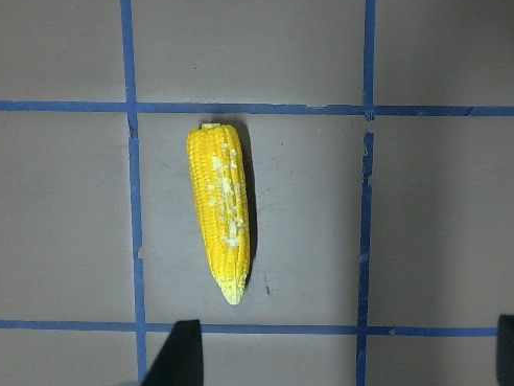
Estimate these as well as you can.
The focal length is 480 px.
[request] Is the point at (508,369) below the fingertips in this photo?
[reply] Yes
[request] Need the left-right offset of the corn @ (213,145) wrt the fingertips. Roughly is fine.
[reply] Left by 10 centimetres
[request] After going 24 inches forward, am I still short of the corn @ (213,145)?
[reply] No
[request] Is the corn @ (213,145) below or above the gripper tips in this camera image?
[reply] Above
